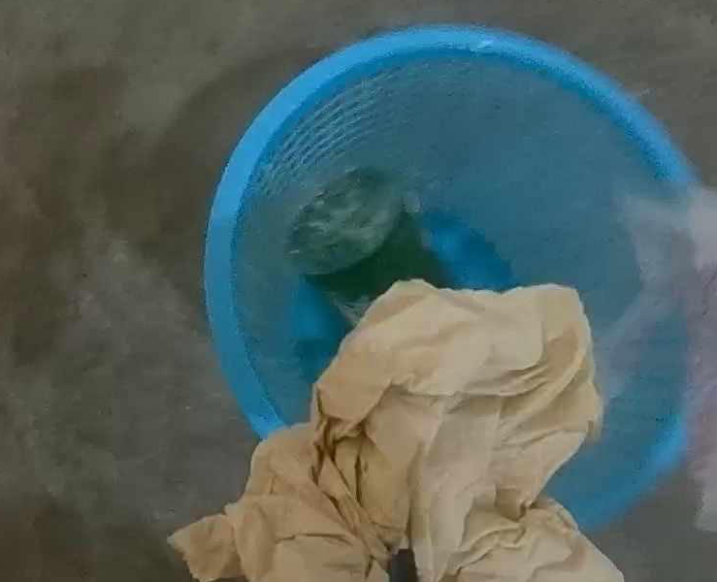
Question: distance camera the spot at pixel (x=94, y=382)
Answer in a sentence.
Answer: The estimated depth of the spot at pixel (x=94, y=382) from the camera is 402 mm.

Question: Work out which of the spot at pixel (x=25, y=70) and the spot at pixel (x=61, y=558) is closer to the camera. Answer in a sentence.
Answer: Between the spot at pixel (x=61, y=558) and the spot at pixel (x=25, y=70), the nearer to the camera turns out to be the spot at pixel (x=61, y=558).

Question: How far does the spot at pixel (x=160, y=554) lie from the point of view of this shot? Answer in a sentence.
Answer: From where the picture was taken, the spot at pixel (x=160, y=554) is about 383 mm away.

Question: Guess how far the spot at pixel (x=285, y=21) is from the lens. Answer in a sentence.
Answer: The depth of the spot at pixel (x=285, y=21) is 464 mm.

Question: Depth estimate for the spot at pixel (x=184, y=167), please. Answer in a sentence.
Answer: The depth of the spot at pixel (x=184, y=167) is 435 mm.

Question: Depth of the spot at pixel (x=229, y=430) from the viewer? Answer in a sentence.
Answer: Looking through the camera, the spot at pixel (x=229, y=430) is about 404 mm away.

